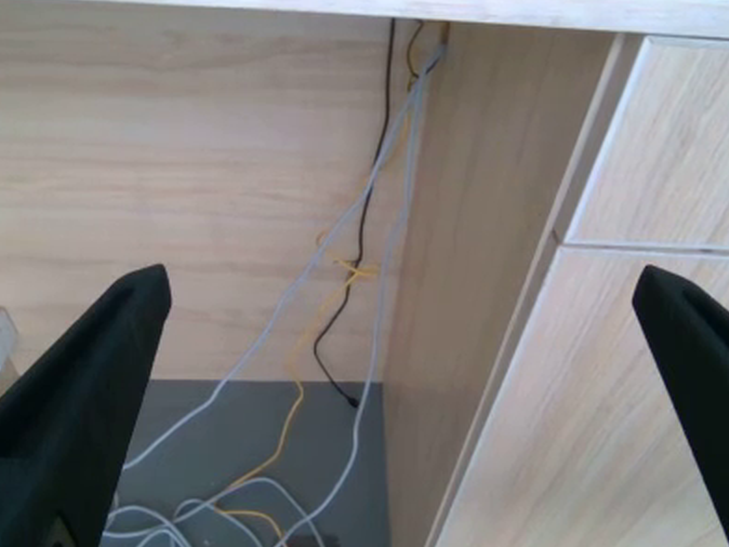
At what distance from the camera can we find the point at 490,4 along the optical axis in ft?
0.92

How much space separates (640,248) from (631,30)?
141 millimetres

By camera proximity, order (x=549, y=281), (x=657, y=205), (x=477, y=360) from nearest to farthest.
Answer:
(x=657, y=205) → (x=549, y=281) → (x=477, y=360)

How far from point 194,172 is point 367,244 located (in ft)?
0.95

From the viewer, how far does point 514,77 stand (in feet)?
1.53

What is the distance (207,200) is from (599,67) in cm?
74.9

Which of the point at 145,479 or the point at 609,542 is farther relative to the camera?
the point at 145,479

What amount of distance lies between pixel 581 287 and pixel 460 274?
0.709 feet

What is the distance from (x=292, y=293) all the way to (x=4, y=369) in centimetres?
57.0

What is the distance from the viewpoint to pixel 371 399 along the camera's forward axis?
124.9cm

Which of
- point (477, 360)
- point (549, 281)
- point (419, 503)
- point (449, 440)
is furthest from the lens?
point (419, 503)

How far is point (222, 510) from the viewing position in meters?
1.09

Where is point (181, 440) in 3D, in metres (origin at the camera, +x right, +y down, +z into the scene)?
(-0.343, 0.316, 1.177)

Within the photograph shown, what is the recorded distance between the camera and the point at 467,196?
59.5 centimetres

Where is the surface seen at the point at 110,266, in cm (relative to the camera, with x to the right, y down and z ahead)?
(-42.5, -0.8, 107.0)

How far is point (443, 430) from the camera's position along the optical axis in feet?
2.15

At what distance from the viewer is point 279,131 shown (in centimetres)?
90.0

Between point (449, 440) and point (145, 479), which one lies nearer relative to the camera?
point (449, 440)

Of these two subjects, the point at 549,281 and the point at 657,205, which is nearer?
the point at 657,205

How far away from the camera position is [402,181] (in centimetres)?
95.2

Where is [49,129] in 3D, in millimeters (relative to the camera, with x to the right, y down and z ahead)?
(-437, -198, 897)

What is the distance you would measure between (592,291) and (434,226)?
1.197 ft

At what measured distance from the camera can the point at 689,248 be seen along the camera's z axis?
383mm
